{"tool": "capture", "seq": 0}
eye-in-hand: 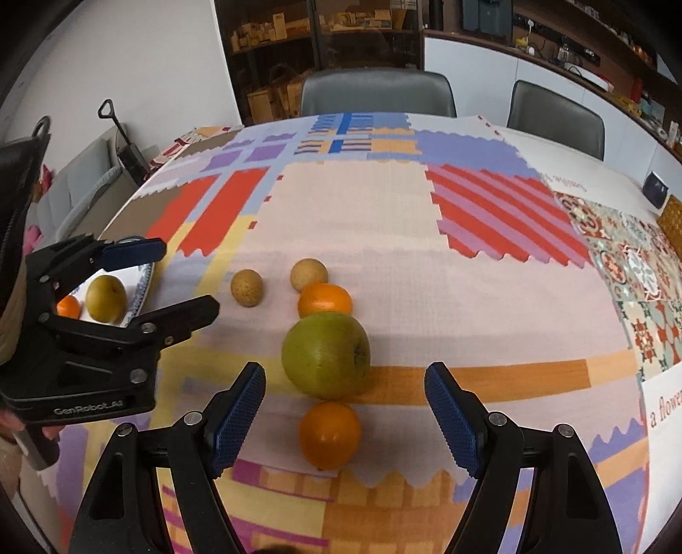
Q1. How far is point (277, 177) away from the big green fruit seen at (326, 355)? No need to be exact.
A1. Around 281mm

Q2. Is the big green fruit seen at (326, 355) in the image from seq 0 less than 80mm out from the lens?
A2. No

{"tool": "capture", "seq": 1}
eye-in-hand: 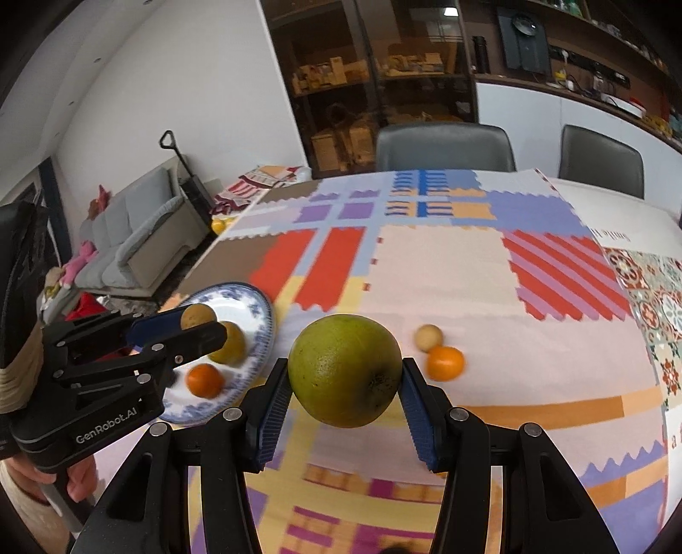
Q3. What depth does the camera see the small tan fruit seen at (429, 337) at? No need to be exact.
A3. Around 227mm

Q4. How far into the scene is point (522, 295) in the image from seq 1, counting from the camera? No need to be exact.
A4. Around 258mm

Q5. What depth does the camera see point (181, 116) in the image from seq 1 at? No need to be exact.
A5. Around 1348mm

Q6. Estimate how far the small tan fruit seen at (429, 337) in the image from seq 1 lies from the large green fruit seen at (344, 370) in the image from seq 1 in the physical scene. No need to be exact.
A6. Around 158mm

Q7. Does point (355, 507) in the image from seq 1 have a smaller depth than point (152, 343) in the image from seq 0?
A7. No

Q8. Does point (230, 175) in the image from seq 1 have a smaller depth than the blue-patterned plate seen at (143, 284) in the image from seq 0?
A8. No

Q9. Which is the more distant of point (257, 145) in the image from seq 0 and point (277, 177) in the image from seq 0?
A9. Point (257, 145) in the image from seq 0

